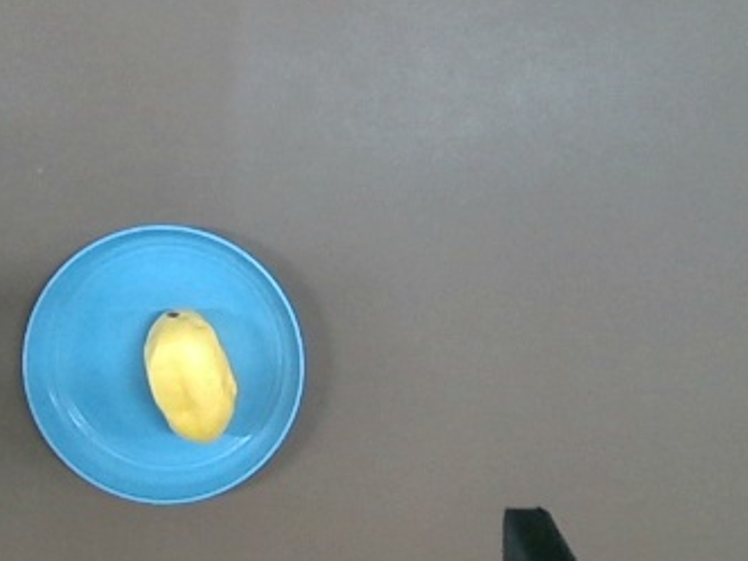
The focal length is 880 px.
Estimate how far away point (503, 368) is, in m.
0.625
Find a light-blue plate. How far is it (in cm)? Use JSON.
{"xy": [86, 386], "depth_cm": 62.5}
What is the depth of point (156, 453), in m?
0.626
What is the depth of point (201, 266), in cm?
61.4
